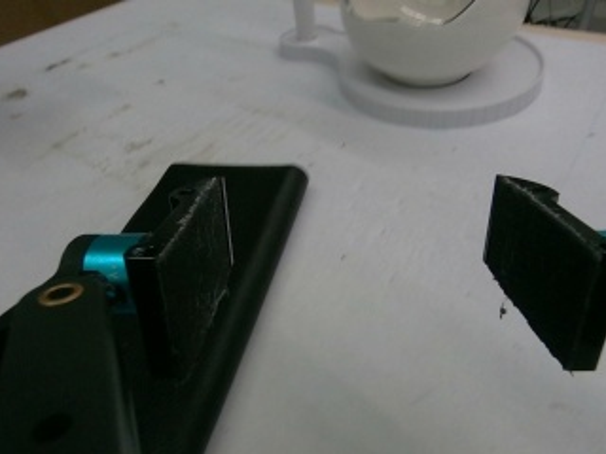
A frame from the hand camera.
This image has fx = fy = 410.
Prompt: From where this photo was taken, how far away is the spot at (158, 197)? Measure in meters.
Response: 0.257 meters.

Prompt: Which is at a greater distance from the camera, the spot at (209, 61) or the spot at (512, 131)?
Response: The spot at (209, 61).

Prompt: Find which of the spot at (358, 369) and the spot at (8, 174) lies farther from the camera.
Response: The spot at (8, 174).

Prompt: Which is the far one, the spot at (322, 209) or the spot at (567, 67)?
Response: The spot at (567, 67).

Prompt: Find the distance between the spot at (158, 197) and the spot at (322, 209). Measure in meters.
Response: 0.101 meters.

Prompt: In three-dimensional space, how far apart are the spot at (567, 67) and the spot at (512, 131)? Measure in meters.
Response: 0.117 meters.

